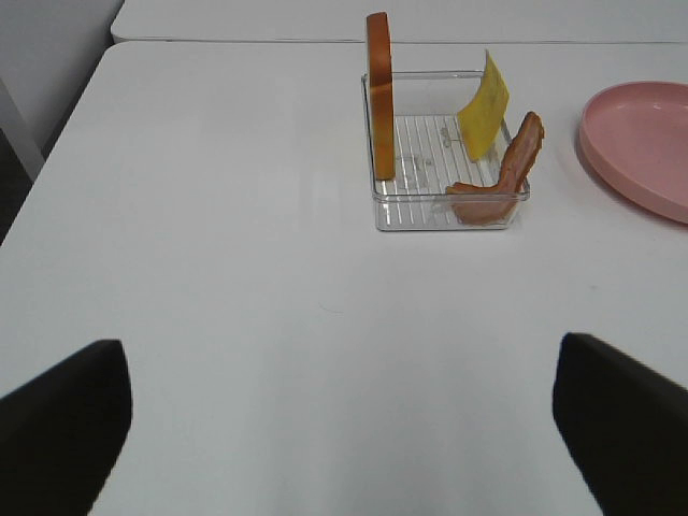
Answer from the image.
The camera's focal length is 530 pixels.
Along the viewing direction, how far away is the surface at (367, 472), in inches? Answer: It's about 13.4 inches away.
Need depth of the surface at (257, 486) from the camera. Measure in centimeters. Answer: About 33.3 centimeters.
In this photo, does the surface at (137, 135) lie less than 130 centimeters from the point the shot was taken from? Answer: yes
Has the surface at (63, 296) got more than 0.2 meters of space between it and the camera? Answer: yes
